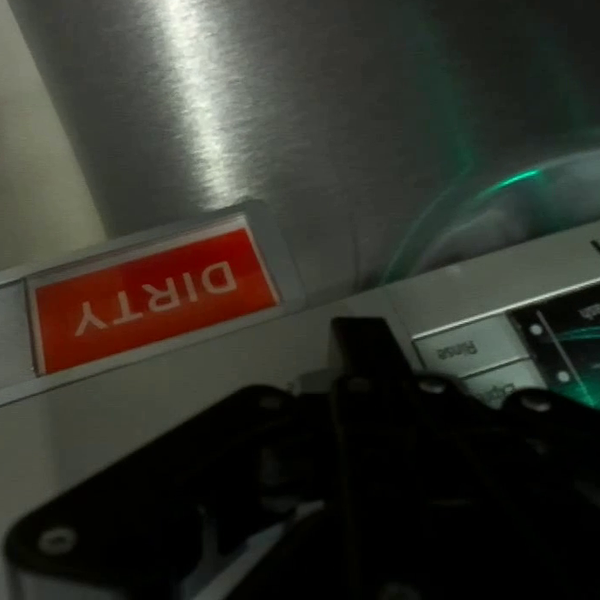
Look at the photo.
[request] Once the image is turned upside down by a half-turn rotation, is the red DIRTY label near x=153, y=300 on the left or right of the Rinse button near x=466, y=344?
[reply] Right.
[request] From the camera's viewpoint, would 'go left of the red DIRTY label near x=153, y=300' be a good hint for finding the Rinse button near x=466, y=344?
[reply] No.
